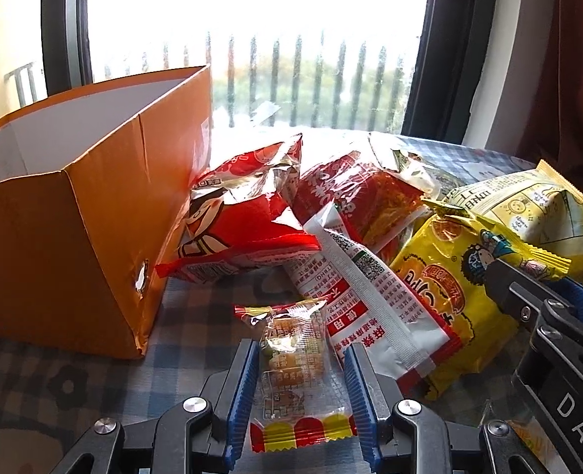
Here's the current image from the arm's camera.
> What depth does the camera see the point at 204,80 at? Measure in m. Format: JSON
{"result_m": 0.220}
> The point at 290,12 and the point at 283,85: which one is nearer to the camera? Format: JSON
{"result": "point at 290,12"}
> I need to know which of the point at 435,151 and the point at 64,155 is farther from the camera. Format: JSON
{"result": "point at 435,151"}
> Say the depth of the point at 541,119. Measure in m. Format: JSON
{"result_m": 0.471}
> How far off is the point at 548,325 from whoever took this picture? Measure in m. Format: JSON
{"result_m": 0.083}
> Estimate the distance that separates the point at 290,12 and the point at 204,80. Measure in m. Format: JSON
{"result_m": 0.380}
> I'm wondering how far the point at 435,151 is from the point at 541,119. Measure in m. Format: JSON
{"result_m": 0.349}
